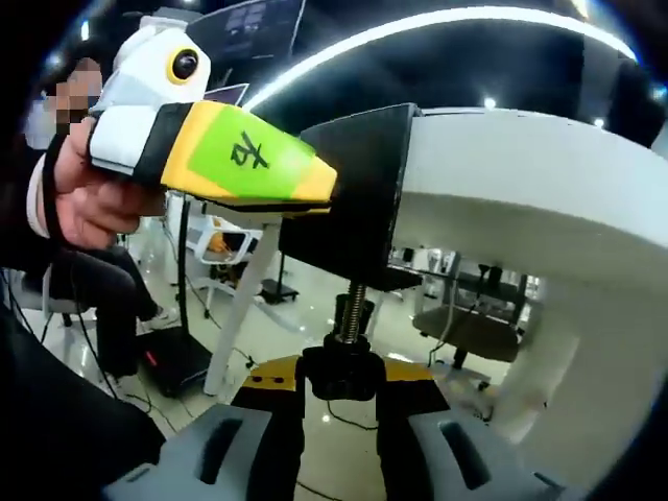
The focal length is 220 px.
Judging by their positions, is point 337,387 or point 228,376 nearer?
point 337,387

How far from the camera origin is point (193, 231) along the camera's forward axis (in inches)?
48.15

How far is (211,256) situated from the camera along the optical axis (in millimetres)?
1223

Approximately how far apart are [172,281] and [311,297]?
1.357 metres

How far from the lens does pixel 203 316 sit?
119.0 cm

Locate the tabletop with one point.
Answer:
(543, 198)

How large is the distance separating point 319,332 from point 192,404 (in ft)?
3.312

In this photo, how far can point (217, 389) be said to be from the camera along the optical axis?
24.69 inches

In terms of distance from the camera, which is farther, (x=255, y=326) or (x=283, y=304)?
(x=283, y=304)

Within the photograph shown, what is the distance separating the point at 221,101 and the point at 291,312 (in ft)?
5.004

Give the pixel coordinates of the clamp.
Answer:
[360,198]

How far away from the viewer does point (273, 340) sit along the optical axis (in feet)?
3.922

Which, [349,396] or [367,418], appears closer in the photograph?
[349,396]

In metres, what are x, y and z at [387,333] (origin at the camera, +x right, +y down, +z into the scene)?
(0.345, 0.649, 1.628)

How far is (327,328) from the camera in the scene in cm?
153.3

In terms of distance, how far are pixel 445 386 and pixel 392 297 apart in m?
1.839

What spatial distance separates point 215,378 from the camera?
0.609 metres

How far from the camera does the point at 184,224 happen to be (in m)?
0.683

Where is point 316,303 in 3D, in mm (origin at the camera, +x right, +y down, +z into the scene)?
(-257, 496, 2048)
